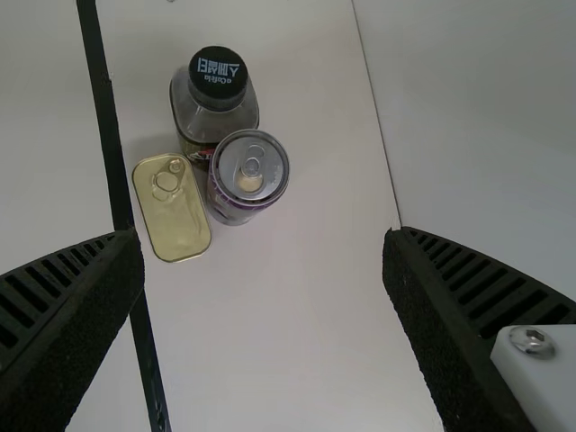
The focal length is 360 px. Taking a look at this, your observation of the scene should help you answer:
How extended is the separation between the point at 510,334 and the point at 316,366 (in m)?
0.362

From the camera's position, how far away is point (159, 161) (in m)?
0.332

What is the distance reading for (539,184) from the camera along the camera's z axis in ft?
0.850

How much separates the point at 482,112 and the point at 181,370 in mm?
373

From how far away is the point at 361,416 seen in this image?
400 millimetres

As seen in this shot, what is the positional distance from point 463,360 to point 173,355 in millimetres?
351

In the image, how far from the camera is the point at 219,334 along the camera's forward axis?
372mm

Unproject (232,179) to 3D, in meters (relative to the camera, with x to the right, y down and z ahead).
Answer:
(-0.038, -0.025, 0.243)

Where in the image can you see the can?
(238, 193)

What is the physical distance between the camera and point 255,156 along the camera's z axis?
0.805 feet

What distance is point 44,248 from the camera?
0.342 m

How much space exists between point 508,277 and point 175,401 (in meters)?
0.364

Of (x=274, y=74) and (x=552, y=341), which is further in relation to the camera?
(x=274, y=74)

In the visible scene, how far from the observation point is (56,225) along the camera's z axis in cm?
34.7

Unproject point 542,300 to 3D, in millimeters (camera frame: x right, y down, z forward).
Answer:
(55, 18, 76)

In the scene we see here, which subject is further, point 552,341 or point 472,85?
point 472,85

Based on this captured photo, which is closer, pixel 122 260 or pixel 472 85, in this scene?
pixel 122 260

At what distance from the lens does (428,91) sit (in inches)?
13.90
